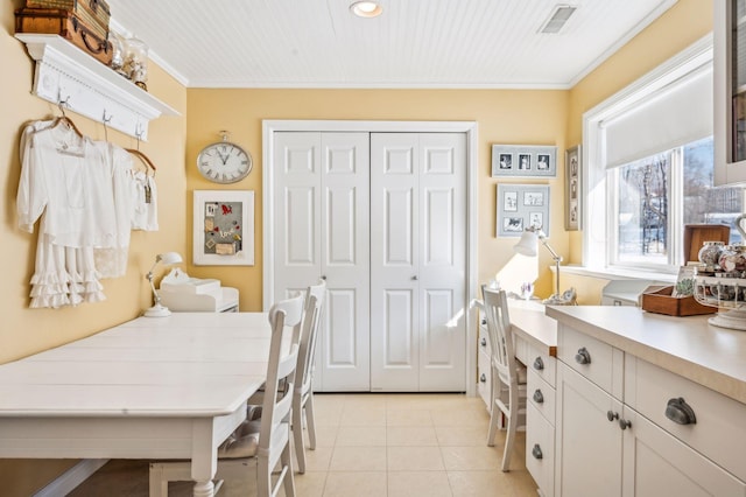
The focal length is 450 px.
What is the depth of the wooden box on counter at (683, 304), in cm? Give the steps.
Opposite edges: (639, 300), (716, 309)
Real span ≈ 26.5 cm
Apparent span = sqrt((716 - 639)^2 + (309 - 300)^2) = 78 px
Distance = focal length * real span / apparent span = 450 * 26.5 / 78 = 152.9 cm
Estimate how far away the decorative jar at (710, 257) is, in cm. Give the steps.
Opposite edges: (712, 241), (712, 270)
Real span ≈ 8.8 cm
Apparent span = 270 - 241 = 29 px
Distance = focal length * real span / apparent span = 450 * 8.8 / 29 = 136.6 cm
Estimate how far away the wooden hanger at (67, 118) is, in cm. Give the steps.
Opposite edges: (60, 100), (80, 137)
Real span ≈ 19.5 cm
Apparent span = sqrt((80 - 60)^2 + (137 - 100)^2) = 42 px
Distance = focal length * real span / apparent span = 450 * 19.5 / 42 = 208.9 cm
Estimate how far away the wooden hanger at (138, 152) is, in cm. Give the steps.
Opposite edges: (135, 137), (155, 174)
Real span ≈ 25.8 cm
Apparent span = sqrt((155 - 135)^2 + (174 - 137)^2) = 42 px
Distance = focal length * real span / apparent span = 450 * 25.8 / 42 = 276.4 cm
